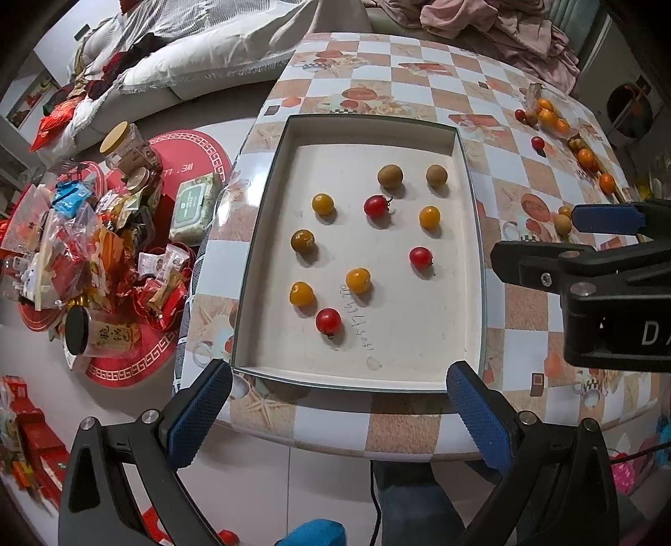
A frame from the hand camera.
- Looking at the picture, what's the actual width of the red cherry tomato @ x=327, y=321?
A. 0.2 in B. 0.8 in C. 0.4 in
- B
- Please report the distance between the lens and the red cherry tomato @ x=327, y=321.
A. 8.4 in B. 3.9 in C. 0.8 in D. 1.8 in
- A
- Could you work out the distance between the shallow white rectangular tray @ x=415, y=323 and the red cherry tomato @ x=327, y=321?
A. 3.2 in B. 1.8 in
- A
